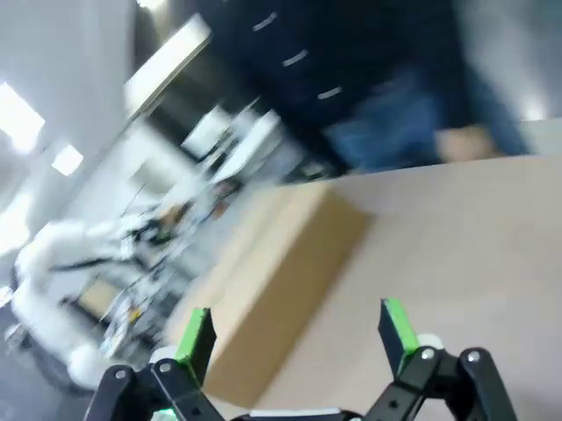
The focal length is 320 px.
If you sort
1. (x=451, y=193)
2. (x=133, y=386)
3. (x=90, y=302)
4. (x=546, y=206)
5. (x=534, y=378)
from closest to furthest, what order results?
(x=133, y=386)
(x=534, y=378)
(x=546, y=206)
(x=451, y=193)
(x=90, y=302)

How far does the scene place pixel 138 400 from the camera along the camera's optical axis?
0.089m

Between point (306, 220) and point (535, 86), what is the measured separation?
1.460 metres

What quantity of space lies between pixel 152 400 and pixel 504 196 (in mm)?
381

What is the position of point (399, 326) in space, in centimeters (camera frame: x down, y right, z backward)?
(4.1, 4.5, -11.1)

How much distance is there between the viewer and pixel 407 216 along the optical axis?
427mm

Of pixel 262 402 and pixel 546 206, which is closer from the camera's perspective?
pixel 546 206

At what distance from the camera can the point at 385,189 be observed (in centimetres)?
51.1

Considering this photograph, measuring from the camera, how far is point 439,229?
36.5cm

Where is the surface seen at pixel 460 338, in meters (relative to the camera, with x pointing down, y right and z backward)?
(0.116, 0.172, -0.258)

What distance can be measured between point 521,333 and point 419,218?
22.2 centimetres

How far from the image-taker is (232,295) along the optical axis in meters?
0.465

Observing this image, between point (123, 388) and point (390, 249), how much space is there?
15.27 inches

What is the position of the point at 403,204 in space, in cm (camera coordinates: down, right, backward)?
(-1.9, 18.1, -45.0)

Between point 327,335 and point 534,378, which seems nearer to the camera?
point 534,378

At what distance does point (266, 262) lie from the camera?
1.443 feet

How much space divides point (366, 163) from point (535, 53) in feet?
4.004

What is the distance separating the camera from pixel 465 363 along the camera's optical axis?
0.083m

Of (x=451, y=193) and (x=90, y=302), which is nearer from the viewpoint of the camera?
(x=451, y=193)

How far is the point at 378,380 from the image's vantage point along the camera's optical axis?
30.1 centimetres

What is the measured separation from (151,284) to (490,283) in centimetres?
239.0

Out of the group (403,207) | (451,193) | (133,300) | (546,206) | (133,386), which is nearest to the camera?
(133,386)

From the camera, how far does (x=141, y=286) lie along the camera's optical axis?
2.274 metres
